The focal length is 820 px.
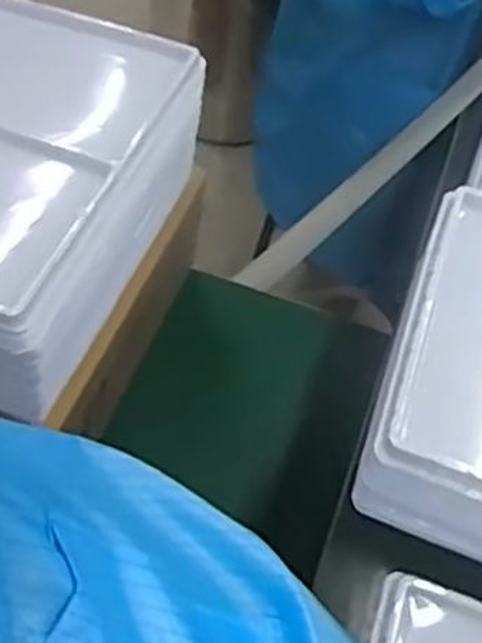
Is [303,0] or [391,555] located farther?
[303,0]

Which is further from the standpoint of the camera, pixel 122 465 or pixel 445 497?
pixel 445 497

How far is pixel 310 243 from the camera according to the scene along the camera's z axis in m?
1.030

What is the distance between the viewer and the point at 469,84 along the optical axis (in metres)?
0.910

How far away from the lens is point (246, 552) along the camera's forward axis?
0.322m

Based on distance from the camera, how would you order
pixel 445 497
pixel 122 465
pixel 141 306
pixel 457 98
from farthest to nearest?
pixel 457 98
pixel 141 306
pixel 445 497
pixel 122 465

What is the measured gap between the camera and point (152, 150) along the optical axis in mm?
672

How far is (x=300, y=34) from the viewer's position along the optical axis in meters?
1.000

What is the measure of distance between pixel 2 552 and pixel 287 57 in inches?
36.68

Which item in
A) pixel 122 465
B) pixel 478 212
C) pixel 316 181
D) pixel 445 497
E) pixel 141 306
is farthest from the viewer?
pixel 316 181

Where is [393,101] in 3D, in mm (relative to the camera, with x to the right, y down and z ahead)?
(187, -274, 1022)

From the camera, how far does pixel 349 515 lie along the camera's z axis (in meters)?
0.598

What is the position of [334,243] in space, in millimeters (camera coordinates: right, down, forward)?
(128, -109, 1150)

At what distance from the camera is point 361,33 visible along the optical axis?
0.951 meters

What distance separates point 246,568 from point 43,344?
12.42 inches

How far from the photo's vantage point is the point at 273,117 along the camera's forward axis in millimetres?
1124

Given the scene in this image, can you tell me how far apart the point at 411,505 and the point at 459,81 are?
543 millimetres

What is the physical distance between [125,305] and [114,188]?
146 millimetres

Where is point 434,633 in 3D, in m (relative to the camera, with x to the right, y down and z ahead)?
(0.125, 0.204, 0.573)

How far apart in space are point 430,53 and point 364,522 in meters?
0.581

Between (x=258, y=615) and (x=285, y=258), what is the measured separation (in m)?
0.752

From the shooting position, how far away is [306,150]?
1.143m

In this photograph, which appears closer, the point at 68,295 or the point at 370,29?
the point at 68,295
